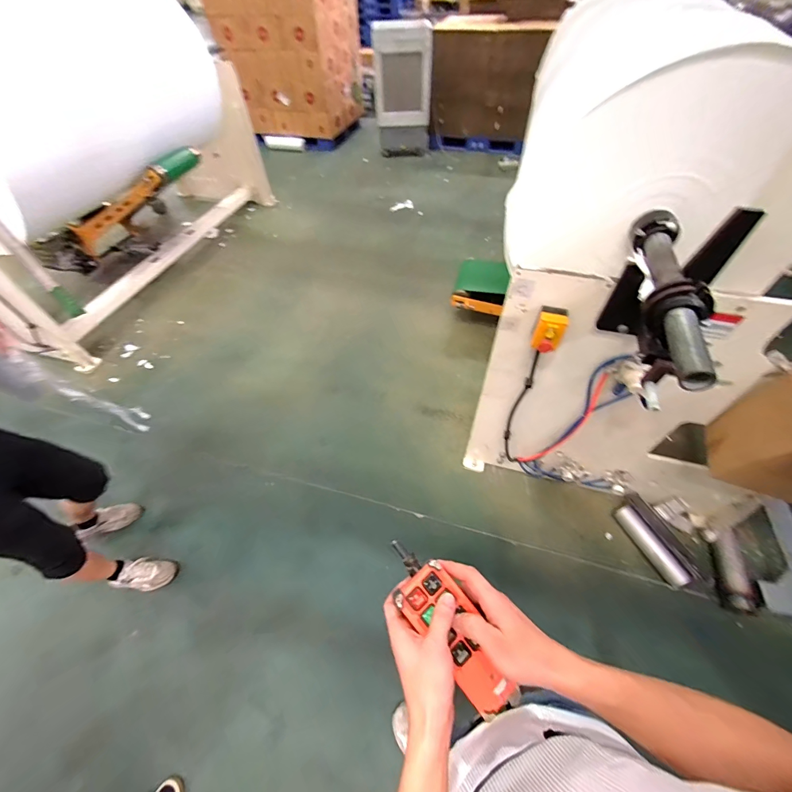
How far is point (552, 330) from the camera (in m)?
0.974
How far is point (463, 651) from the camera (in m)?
0.406
